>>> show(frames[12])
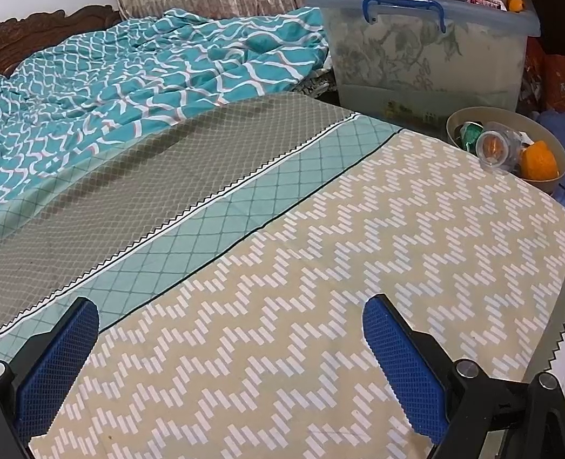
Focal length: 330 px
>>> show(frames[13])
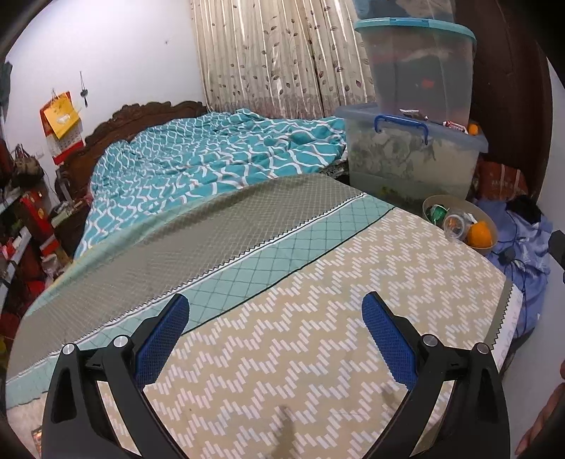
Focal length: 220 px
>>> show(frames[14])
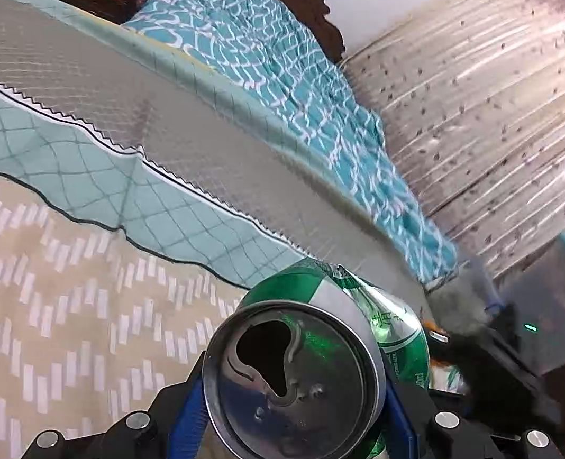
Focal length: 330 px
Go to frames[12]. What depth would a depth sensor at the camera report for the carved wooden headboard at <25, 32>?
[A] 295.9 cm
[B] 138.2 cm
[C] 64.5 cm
B

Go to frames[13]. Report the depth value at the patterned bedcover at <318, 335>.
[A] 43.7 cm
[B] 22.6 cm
B

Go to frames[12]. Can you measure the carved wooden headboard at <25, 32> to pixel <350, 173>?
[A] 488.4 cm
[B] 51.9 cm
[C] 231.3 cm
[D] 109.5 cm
C

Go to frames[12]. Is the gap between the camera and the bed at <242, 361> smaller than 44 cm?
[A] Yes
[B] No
A

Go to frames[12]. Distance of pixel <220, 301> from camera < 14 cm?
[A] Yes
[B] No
B

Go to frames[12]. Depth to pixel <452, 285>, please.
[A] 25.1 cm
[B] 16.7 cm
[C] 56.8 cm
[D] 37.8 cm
A

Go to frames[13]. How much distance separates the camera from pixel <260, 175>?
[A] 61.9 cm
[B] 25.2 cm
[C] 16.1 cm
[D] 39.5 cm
A

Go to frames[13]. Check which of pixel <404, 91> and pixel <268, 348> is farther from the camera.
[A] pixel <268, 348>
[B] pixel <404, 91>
B

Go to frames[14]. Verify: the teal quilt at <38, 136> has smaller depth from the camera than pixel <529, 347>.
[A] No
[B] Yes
B

